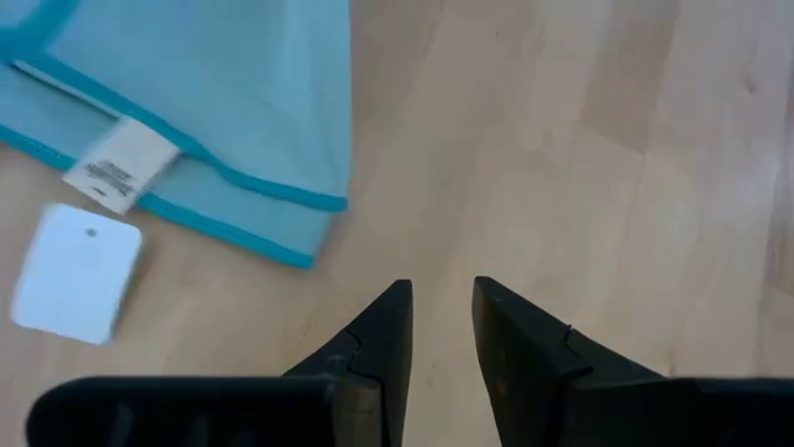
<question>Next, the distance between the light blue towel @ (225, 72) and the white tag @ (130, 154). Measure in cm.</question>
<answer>5.6</answer>
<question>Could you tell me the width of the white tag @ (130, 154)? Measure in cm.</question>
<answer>3.7</answer>
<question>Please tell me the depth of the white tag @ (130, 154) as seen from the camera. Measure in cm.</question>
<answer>17.0</answer>
